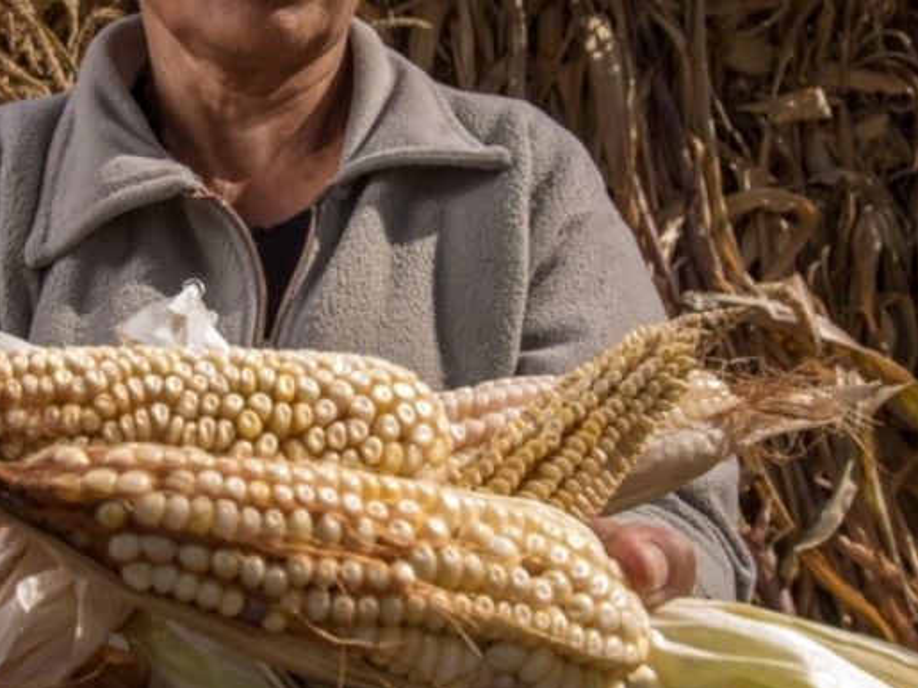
**Question:** Quick one: depth of the jacket collar seen at column 147, row 173? Give it in feet. Round it. Tell me briefly.
**Answer:** Depth: 4 feet.

